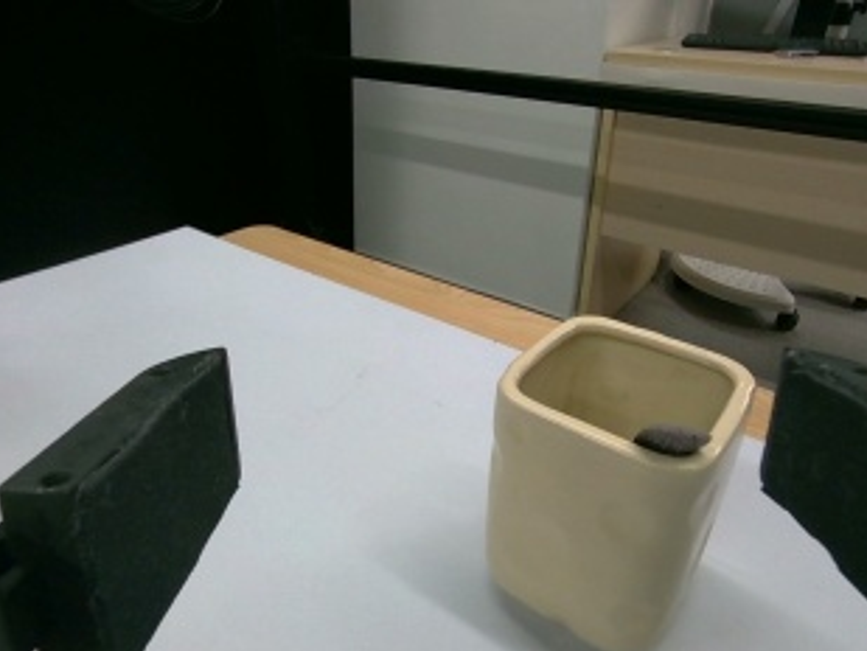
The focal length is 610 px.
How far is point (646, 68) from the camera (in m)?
1.280
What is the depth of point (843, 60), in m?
1.193
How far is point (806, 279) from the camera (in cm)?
127.4
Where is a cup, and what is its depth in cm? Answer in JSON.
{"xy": [613, 498], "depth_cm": 20.0}
